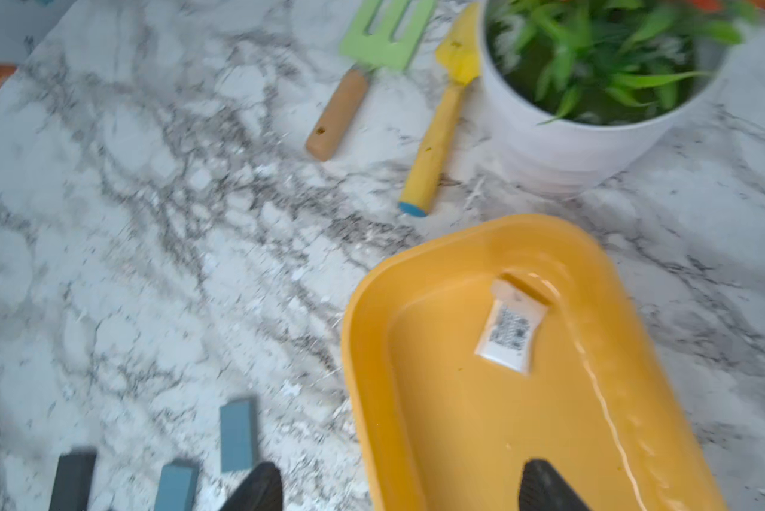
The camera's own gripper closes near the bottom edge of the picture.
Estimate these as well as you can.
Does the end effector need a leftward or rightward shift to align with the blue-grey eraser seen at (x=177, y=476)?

left

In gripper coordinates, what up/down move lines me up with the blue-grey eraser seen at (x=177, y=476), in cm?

17.5 cm down

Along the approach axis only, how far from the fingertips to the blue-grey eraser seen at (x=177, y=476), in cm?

13.1 cm

